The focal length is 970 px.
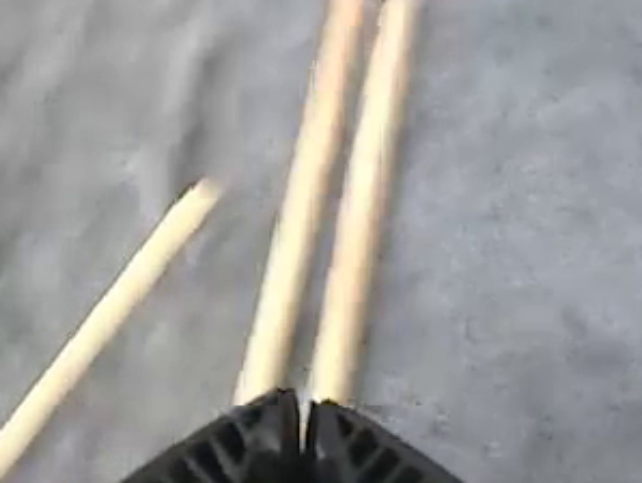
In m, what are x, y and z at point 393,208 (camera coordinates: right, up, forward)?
(0.014, 0.006, 0.186)

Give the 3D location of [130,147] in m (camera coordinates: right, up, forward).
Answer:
(-0.040, 0.020, 0.207)

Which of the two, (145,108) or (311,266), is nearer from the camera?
(311,266)

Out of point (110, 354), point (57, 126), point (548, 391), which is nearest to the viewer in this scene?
point (548, 391)

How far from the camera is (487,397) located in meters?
0.167

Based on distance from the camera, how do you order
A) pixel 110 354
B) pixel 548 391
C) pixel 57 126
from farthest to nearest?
pixel 57 126 > pixel 110 354 > pixel 548 391

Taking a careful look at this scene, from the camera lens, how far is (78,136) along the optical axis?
0.696ft

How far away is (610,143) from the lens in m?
0.181

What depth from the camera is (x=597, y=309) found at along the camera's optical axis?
169 mm

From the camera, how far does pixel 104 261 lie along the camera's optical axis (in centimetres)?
19.7

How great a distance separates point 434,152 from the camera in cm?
18.9

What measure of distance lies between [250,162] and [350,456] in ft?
0.303

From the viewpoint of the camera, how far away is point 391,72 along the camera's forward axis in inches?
7.72

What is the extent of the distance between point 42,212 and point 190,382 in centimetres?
5.3

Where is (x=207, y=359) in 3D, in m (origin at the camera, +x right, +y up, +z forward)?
(-0.021, -0.022, 0.183)

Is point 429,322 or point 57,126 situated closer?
point 429,322

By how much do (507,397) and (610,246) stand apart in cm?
3.3

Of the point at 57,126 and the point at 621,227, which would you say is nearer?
the point at 621,227

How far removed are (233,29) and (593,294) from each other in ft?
0.318

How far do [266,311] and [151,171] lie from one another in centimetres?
4.3

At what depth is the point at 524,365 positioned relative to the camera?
0.551 ft

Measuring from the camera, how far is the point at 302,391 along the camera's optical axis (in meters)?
0.175
